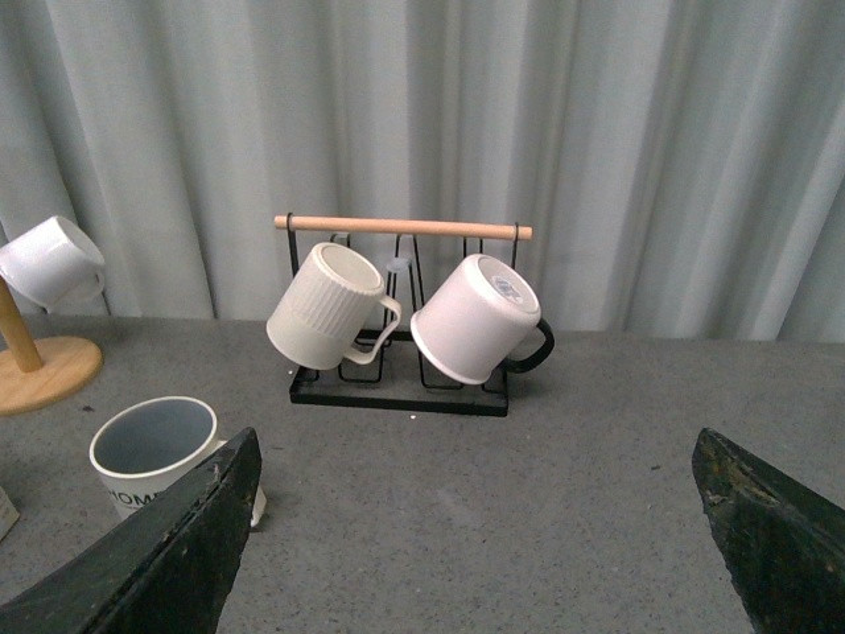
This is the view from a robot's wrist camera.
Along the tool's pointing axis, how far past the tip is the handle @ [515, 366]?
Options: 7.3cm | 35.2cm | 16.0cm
35.2cm
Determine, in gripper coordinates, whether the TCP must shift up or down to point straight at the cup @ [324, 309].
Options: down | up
down
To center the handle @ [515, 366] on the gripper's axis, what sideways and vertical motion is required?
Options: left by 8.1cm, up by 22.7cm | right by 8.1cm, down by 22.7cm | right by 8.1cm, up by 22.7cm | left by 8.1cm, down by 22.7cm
right by 8.1cm, down by 22.7cm
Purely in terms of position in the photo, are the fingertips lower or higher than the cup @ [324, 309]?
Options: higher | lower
lower
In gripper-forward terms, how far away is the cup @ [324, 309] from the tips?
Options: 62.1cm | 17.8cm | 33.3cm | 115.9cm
33.3cm
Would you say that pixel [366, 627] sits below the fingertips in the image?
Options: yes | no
yes
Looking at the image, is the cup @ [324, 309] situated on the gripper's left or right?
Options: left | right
left
